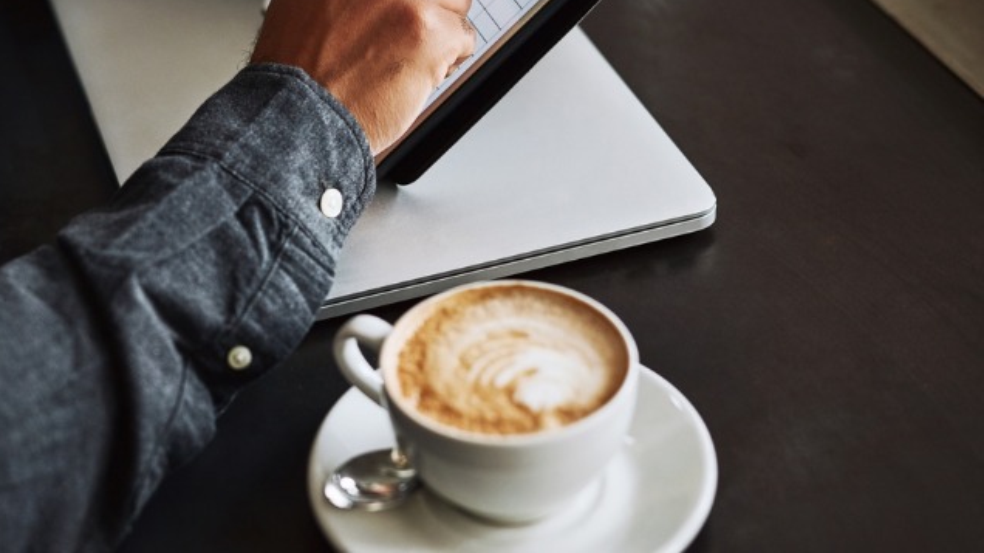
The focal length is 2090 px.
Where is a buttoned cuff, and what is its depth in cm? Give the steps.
Pixel: (287, 147)
Opposite edges: (214, 95), (367, 203)
Apparent span = sqrt((367 - 214)^2 + (203 - 95)^2) = 187 px
Physical span ≈ 7.4 cm
Distance = focal length * physical span / apparent span = 2090 * 7.4 / 187 = 82.7 cm
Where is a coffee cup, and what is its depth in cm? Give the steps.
Pixel: (502, 392)
Opposite edges: (338, 358), (628, 420)
Apparent span = sqrt((628 - 338)^2 + (420 - 358)^2) = 297 px
Physical span ≈ 10.4 cm
Distance = focal length * physical span / apparent span = 2090 * 10.4 / 297 = 73.2 cm
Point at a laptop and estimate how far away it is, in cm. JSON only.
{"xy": [471, 195], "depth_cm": 88.9}
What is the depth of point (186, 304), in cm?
77.7
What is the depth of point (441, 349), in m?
0.75
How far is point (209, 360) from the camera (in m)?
0.79
